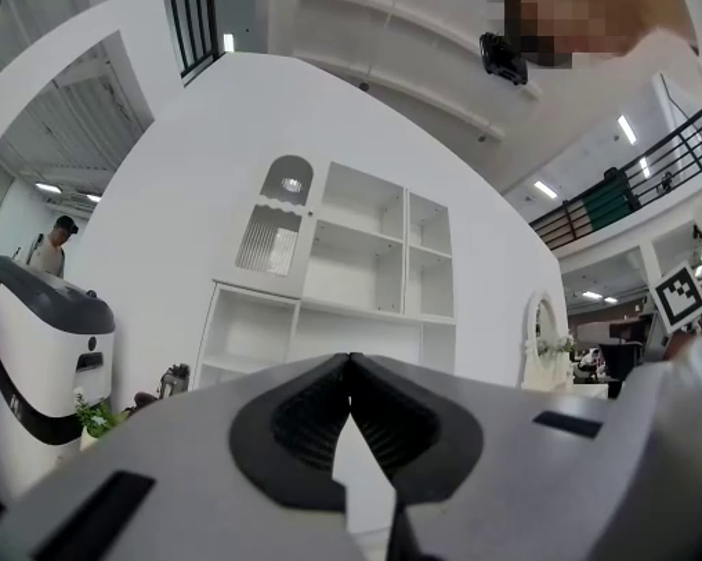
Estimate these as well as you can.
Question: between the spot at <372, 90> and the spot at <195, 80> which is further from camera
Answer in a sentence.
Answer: Of the spot at <372, 90> and the spot at <195, 80>, the more distant from the viewpoint is the spot at <372, 90>.

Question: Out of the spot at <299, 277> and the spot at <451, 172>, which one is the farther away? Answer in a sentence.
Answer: Of the spot at <299, 277> and the spot at <451, 172>, the one farther from the camera is the spot at <451, 172>.

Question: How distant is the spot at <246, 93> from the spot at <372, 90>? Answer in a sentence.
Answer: The distance separating the spot at <372, 90> and the spot at <246, 93> is roughly 12.8 feet.

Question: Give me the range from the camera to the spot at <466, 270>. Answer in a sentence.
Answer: Seen from the camera, the spot at <466, 270> lies at a depth of 4.2 feet.

